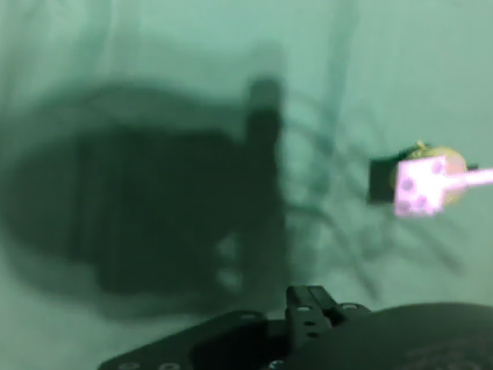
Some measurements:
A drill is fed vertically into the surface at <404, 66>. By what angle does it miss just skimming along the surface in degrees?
90

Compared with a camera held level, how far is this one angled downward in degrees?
68

